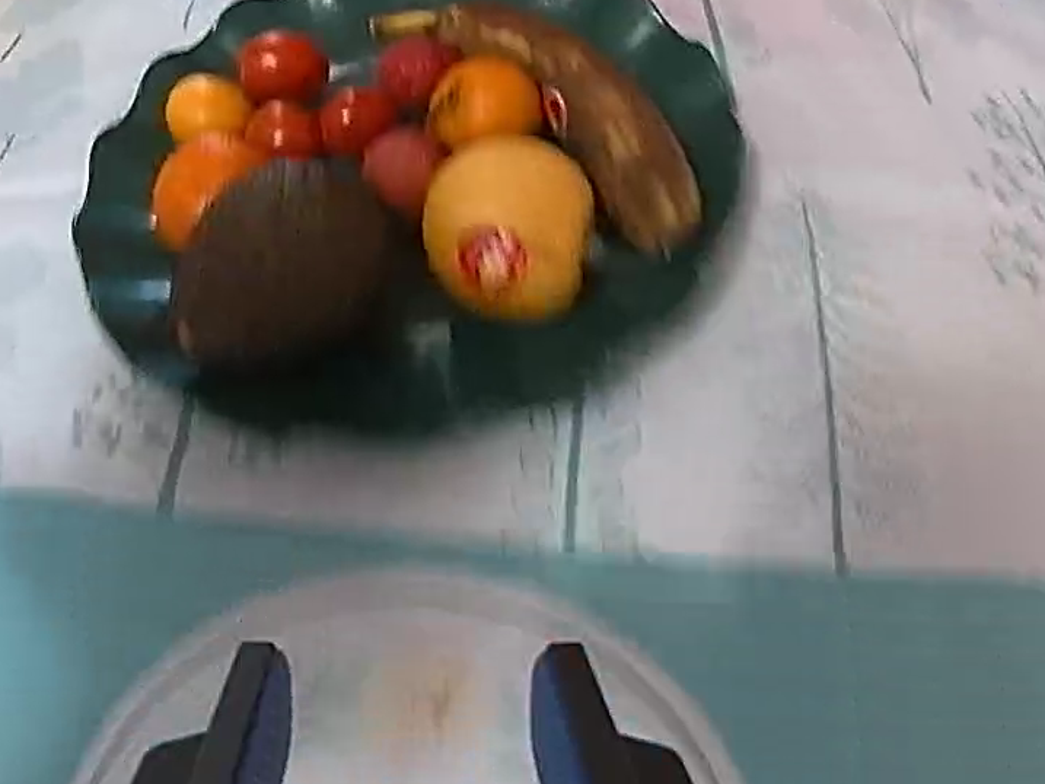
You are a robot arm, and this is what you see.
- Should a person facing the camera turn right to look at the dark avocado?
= yes
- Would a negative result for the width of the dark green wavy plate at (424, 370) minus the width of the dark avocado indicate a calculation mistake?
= yes
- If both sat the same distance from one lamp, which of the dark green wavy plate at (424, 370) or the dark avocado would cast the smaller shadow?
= the dark avocado
